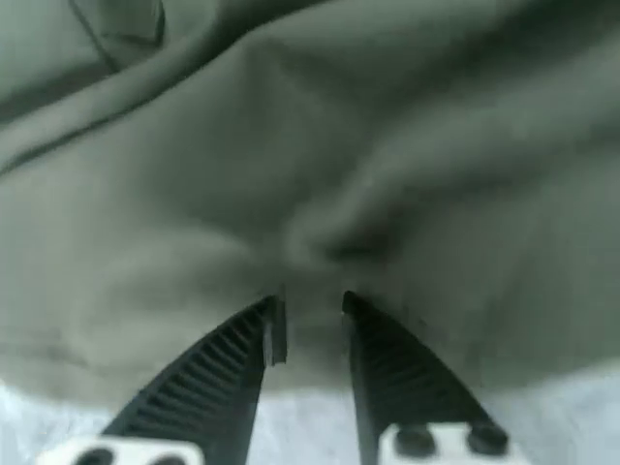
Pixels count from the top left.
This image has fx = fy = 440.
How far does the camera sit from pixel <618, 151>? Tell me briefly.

The camera is separated from pixel <618, 151> by 11.8 centimeters.

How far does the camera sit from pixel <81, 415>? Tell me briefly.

The camera is separated from pixel <81, 415> by 17.1 centimeters.

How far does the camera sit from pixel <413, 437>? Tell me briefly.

The camera is separated from pixel <413, 437> by 7.6 centimeters.

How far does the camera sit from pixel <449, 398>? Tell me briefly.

The camera is separated from pixel <449, 398> by 8.8 centimeters.

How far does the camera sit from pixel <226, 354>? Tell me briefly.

The camera is separated from pixel <226, 354> by 10.4 centimeters.

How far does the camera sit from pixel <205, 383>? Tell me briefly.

The camera is separated from pixel <205, 383> by 9.5 centimeters.

